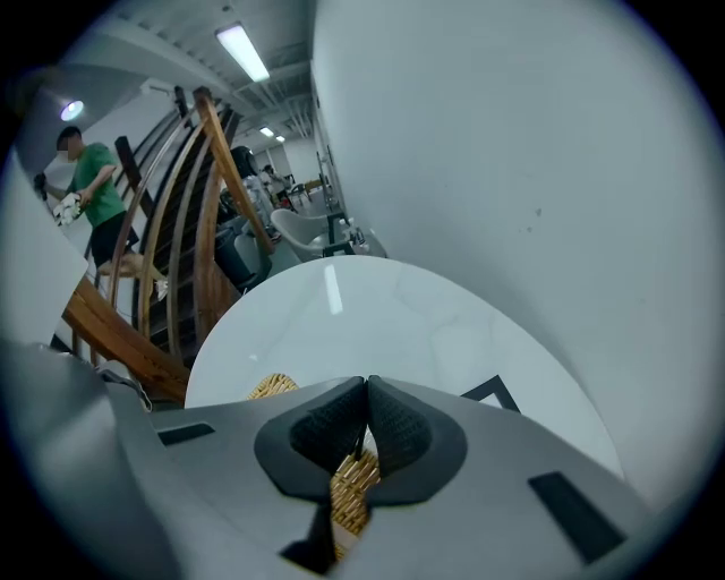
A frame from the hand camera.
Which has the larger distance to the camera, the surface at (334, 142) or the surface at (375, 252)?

the surface at (334, 142)

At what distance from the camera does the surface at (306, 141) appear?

110.9 inches

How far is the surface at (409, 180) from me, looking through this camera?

18.4 inches

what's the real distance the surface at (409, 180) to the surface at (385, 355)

19.9 inches

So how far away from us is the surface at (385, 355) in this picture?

9.0 inches

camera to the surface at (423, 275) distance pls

12.7 inches

